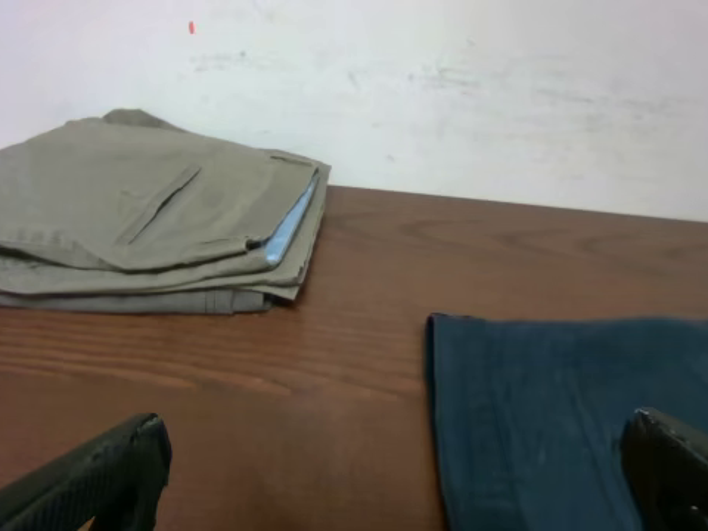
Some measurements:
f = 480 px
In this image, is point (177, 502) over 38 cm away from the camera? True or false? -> False
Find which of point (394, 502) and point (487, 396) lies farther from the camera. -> Point (487, 396)
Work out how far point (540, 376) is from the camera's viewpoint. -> 33.2 cm
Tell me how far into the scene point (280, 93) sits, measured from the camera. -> 55.3 cm
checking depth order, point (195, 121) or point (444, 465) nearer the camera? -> Point (444, 465)
